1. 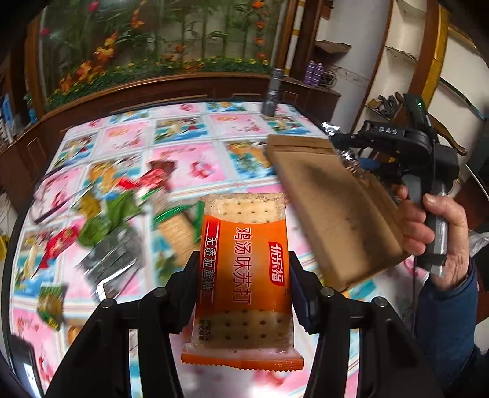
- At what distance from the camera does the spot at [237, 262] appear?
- 10.4 cm
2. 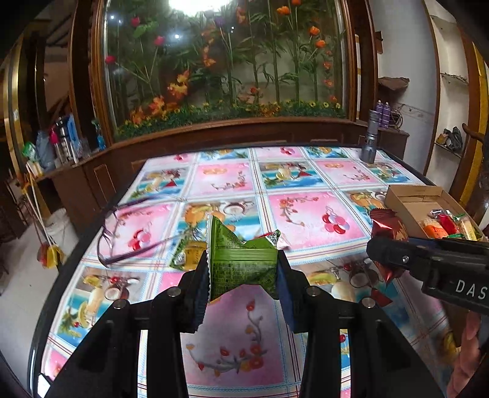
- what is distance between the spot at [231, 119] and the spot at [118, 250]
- 110.0 cm
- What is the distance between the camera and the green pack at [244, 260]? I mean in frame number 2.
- 10.5 cm
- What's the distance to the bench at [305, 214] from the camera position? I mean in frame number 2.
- 27.5 cm
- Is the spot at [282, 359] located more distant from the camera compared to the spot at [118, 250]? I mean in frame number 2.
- no
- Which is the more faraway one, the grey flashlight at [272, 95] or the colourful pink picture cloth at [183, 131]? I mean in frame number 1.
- the grey flashlight
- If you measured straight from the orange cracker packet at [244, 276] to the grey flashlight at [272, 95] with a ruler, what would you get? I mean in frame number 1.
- 52.6 cm
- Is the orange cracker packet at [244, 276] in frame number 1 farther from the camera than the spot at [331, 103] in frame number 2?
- no
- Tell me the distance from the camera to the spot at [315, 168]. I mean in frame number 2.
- 41.2 cm
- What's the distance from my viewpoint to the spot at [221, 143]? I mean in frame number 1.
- 37.7 cm
